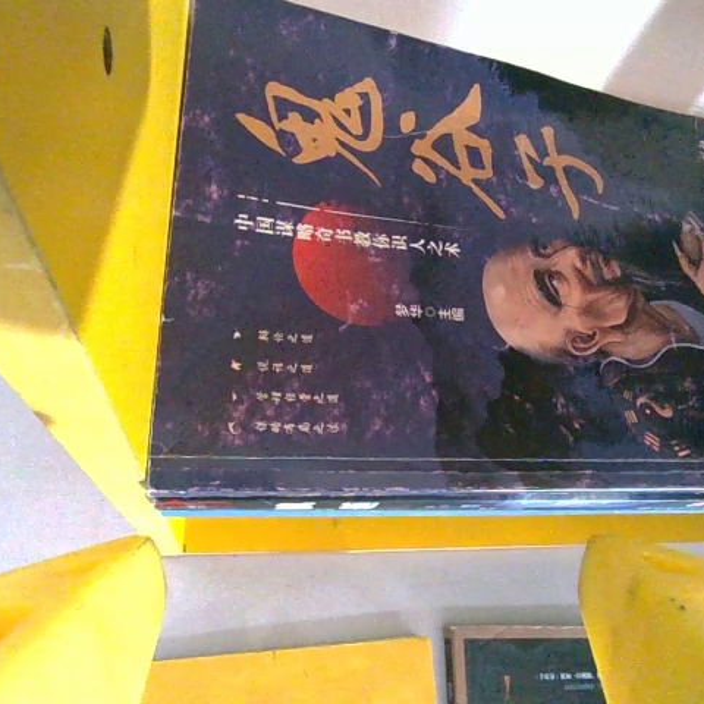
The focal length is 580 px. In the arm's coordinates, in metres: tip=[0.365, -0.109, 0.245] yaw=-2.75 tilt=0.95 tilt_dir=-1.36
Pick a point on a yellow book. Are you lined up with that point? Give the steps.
Yellow book: pixel (383, 671)
Where the gripper would land if lowered vertically: (262, 623)
Offset right in the image: about 0.058 m
Offset up in the image: about -0.021 m
Image right, in the arm's axes = (cos(yaw), sin(yaw)) = (cos(-2.75), sin(-2.75)) = (-0.924, -0.382)
Image up, in the arm's axes = (-sin(yaw), cos(yaw)) = (0.382, -0.924)
Move = offset right * image right + offset up * image up = 0.058 * (-0.924, -0.382) + (-0.021) * (0.382, -0.924) = (-0.062, -0.003) m
Goal = tip + move = (0.365, -0.109) + (-0.062, -0.003) = (0.303, -0.112) m
Length of the move = sqrt((-0.062)^2 + (-0.003)^2) = 0.062 m
Lined up (within 0.02 m)? 0.062 >= 0.02, so no
